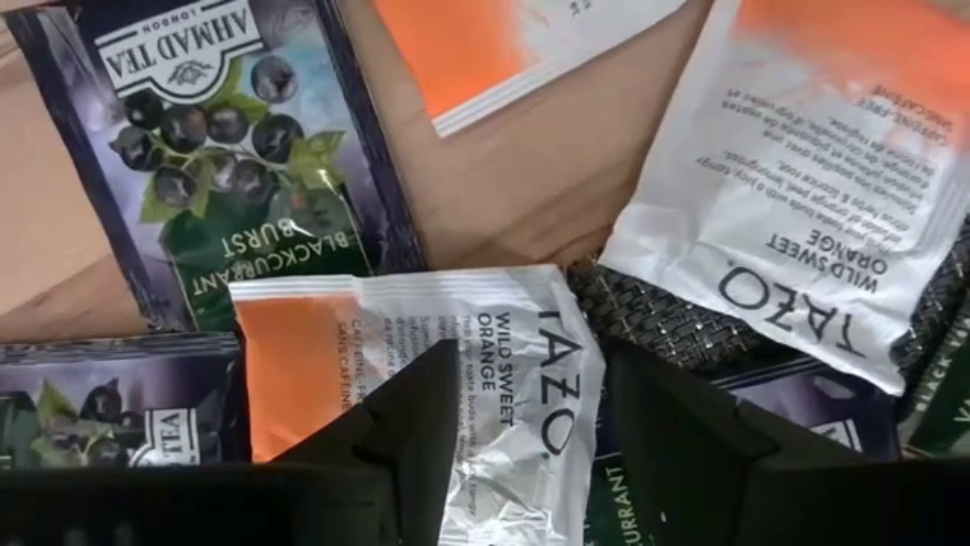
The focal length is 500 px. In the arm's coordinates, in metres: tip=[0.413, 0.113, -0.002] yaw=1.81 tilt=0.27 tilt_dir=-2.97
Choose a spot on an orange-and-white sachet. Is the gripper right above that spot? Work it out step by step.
Orange-and-white sachet: pixel (523, 395)
Spot straight below the gripper: (540, 357)
Gap right in the image ~ -0.004 m
Gap up in the image ~ -0.006 m
Image right, in the arm's axes = (cos(yaw), sin(yaw)) = (cos(1.81), sin(1.81)) = (-0.237, 0.972)
Image up, in the arm's axes = (-sin(yaw), cos(yaw)) = (-0.972, -0.237)
Move = gap right * image right + gap up * image up = -0.004 * (-0.237, 0.972) + (-0.006) * (-0.972, -0.237) = (0.007, -0.002) m
Target = tip + move = (0.413, 0.113) + (0.007, -0.002) = (0.420, 0.111) m
Distance to move = sqrt(0.007**2 + (-0.002)**2) = 0.007 m
Lined up (within 0.02 m)? 0.007 < 0.02, so yes
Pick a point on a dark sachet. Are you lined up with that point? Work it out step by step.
Dark sachet: pixel (212, 152)
Spot straight below the gripper: (540, 357)
Gap right in the image ~ -0.070 m
Gap up in the image ~ 0.044 m
Image right, in the arm's axes = (cos(yaw), sin(yaw)) = (cos(1.81), sin(1.81)) = (-0.237, 0.972)
Image up, in the arm's axes = (-sin(yaw), cos(yaw)) = (-0.972, -0.237)
Move = gap right * image right + gap up * image up = -0.070 * (-0.237, 0.972) + 0.044 * (-0.972, -0.237) = (-0.026, -0.078) m
Target = tip + move = (0.413, 0.113) + (-0.026, -0.078) = (0.387, 0.035) m
Distance to move = sqrt((-0.026)**2 + (-0.078)**2) = 0.082 m
Lined up (within 0.02 m)? 0.082 >= 0.02, so no
